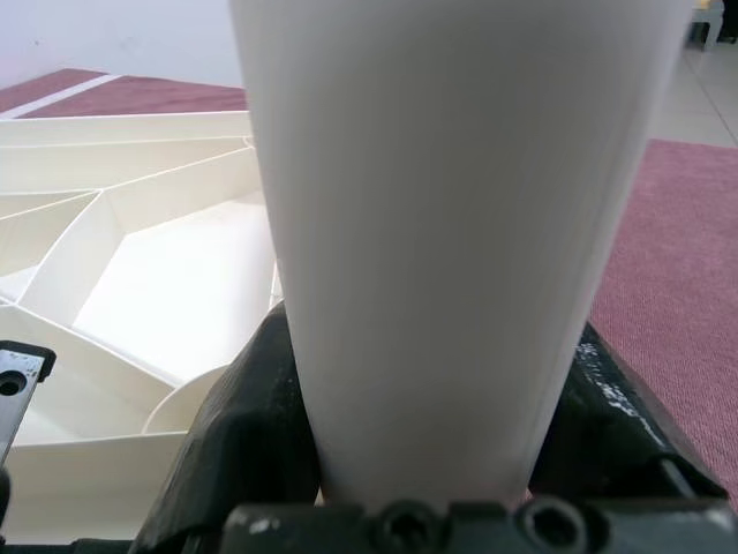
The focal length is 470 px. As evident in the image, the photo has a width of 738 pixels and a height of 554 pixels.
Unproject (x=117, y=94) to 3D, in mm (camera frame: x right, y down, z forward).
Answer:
(-300, -209, 548)

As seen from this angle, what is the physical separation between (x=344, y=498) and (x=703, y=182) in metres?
0.465

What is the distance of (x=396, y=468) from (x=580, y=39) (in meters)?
0.053

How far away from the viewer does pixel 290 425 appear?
58mm

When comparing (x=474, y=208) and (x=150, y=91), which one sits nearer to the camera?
(x=474, y=208)

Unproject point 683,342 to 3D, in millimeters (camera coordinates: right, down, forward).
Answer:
(162, 37, 241)

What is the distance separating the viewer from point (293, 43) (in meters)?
0.047

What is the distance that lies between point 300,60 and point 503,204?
0.026m

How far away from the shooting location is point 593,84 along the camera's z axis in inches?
1.81

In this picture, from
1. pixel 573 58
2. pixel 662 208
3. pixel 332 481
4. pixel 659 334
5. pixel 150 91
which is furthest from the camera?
pixel 150 91

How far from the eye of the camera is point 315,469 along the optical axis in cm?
6.6

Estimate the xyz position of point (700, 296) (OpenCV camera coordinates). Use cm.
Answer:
(19.4, 1.5, 27.4)

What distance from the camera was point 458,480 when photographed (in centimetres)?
6.2

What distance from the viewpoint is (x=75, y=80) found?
590 millimetres

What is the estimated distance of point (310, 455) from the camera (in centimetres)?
6.4

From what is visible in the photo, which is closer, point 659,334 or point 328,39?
point 328,39

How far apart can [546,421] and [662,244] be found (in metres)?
0.319

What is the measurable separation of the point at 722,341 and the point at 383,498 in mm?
255

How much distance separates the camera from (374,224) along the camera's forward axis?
5.5 centimetres

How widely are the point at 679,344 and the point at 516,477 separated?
0.740 feet

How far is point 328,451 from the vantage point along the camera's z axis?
2.51 inches

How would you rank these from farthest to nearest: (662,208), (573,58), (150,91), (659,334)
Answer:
1. (150,91)
2. (662,208)
3. (659,334)
4. (573,58)

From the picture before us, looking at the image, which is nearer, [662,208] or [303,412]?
[303,412]
